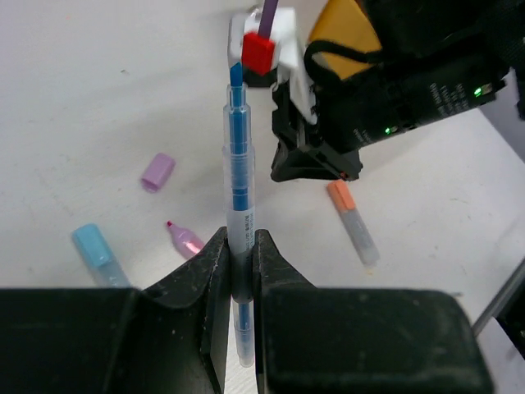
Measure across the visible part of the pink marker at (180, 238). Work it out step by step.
Actual size ~ 2.3 cm
Edge pixels: (174, 245), (189, 230)
Size in pixels = sqrt((189 - 174)**2 + (245 - 230)**2) = 21 px
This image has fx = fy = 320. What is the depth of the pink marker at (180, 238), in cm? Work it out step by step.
Depth = focal length * actual size / size in pixels = 320 * 2.3 / 21 = 35.0 cm
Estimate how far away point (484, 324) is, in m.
0.44
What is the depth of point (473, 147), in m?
0.58
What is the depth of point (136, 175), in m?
0.37
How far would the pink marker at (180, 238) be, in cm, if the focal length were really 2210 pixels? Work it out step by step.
Depth = focal length * actual size / size in pixels = 2210 * 2.3 / 21 = 242.0 cm
